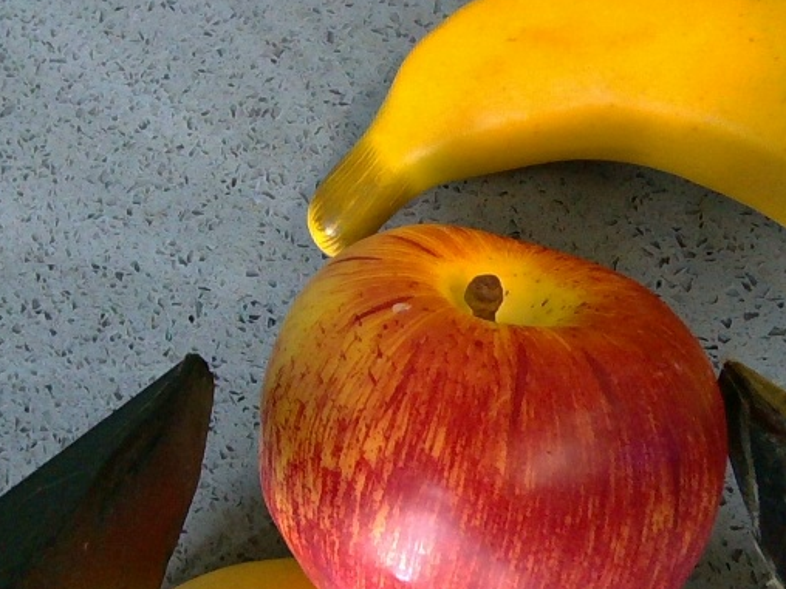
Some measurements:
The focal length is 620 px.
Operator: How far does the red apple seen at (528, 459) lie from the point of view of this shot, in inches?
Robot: 2.9in
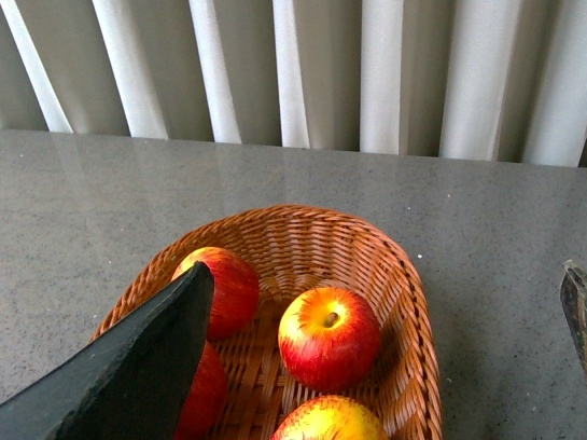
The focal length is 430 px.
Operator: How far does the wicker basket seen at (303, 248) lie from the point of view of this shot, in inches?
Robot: 17.1in
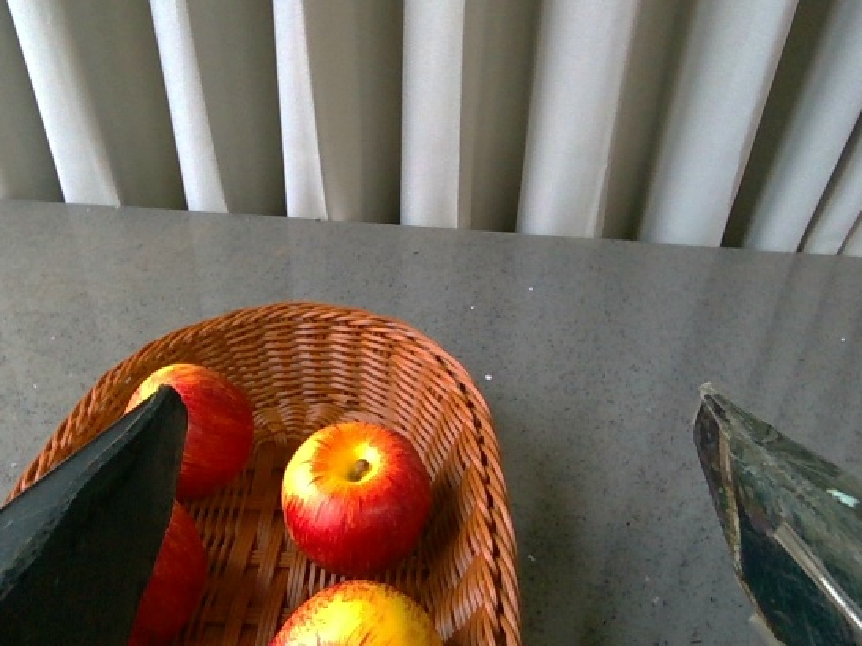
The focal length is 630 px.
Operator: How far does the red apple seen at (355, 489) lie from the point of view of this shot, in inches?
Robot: 11.4in
